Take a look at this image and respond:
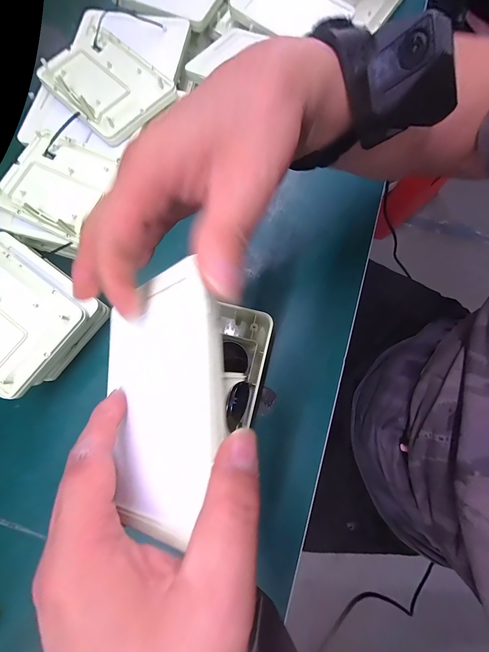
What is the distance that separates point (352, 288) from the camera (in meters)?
0.307

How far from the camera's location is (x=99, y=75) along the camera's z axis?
289mm

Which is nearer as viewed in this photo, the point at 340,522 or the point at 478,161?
the point at 478,161

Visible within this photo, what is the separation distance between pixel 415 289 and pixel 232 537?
0.486 m

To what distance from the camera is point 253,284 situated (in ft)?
1.016

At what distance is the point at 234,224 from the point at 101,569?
142 mm

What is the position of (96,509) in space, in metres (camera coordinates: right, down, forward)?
(-0.061, 0.076, 0.110)

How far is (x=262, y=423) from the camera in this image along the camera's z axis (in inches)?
10.89

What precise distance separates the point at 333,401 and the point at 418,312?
0.263m

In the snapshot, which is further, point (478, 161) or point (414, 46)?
point (478, 161)

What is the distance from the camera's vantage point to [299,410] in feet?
0.939

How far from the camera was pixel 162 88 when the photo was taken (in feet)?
0.959

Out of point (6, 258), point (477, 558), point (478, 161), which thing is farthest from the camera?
point (6, 258)

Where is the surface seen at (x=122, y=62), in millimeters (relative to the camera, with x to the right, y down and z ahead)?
(-134, -288, 292)

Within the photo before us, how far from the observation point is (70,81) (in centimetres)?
29.0

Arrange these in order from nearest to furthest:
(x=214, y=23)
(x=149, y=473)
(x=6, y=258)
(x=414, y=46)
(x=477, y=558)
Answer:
(x=414, y=46), (x=149, y=473), (x=477, y=558), (x=6, y=258), (x=214, y=23)

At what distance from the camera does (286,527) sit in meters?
0.255

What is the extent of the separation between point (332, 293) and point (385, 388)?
5.57 inches

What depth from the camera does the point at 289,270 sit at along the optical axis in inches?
12.44

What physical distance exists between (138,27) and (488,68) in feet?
1.203

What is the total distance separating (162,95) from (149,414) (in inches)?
13.25

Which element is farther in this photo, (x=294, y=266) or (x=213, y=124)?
(x=294, y=266)

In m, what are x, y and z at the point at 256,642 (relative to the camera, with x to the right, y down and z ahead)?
(0.006, 0.154, 0.129)
